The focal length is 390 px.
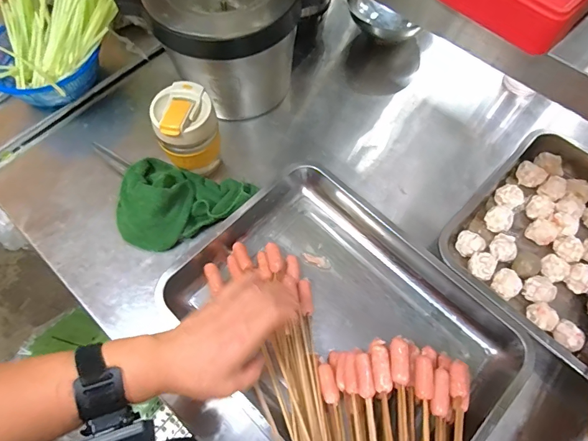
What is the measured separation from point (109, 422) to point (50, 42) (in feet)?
1.911

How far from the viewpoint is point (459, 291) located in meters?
0.529

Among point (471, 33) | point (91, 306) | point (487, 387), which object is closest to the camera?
point (487, 387)

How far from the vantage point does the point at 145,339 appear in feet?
1.178

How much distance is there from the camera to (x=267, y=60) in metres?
0.592

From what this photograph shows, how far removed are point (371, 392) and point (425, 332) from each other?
0.145 meters

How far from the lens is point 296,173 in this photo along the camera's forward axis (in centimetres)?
56.7

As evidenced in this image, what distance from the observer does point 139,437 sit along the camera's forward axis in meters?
0.338

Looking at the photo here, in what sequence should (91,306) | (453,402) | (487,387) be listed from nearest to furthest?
(453,402) < (487,387) < (91,306)

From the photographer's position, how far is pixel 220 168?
598 millimetres

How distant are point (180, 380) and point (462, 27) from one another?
64.3 cm

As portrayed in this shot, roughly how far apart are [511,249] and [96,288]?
55.7cm

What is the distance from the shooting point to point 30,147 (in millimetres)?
640

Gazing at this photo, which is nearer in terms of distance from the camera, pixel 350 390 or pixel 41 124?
pixel 350 390

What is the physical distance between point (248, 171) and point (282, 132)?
0.102 metres

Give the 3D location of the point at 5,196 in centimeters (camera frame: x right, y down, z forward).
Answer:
(-44.3, -3.6, 60.6)

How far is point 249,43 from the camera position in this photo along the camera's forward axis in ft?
1.687

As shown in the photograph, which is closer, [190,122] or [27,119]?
[190,122]

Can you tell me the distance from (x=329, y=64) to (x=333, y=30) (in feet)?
0.204

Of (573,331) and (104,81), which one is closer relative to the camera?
(573,331)

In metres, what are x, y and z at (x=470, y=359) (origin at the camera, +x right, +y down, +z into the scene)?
(0.223, 0.175, 0.497)

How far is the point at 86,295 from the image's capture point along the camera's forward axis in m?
0.526

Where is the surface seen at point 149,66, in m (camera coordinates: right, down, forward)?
(-0.264, -0.281, 0.716)
